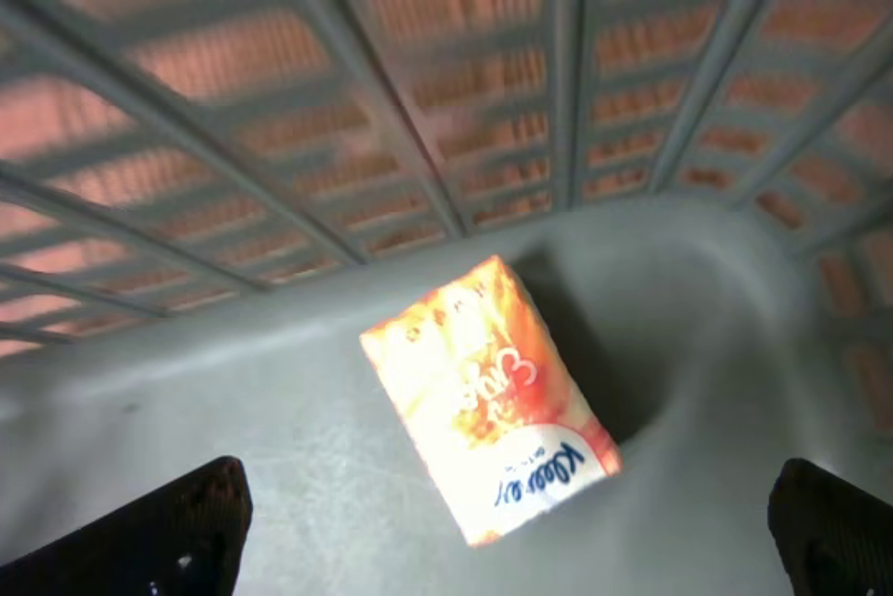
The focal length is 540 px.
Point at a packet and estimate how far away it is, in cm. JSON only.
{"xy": [513, 441], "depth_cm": 15.5}
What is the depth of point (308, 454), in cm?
19.6
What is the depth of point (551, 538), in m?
0.185
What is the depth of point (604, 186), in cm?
17.1
